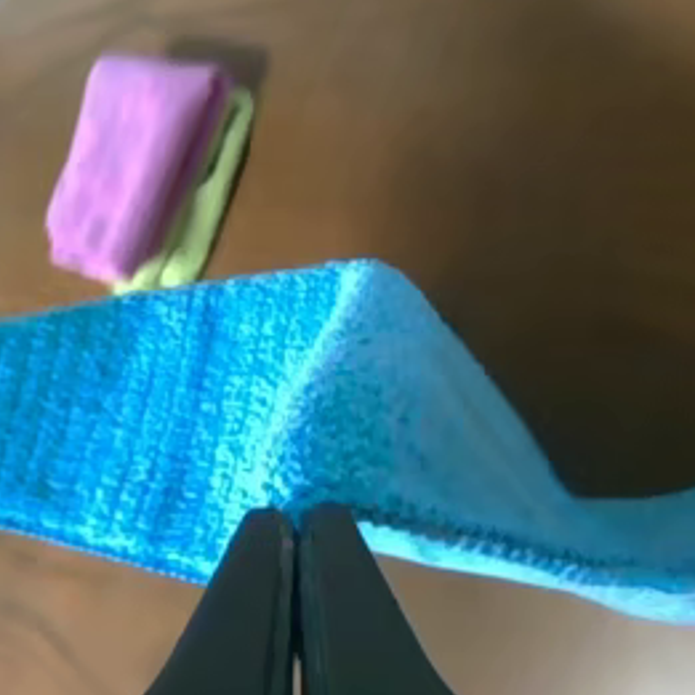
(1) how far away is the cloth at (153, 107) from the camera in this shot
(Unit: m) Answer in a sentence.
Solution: The cloth at (153, 107) is at a depth of 0.555 m.
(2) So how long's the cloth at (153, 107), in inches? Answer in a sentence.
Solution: At its longest, the cloth at (153, 107) measures roughly 5.8 in.
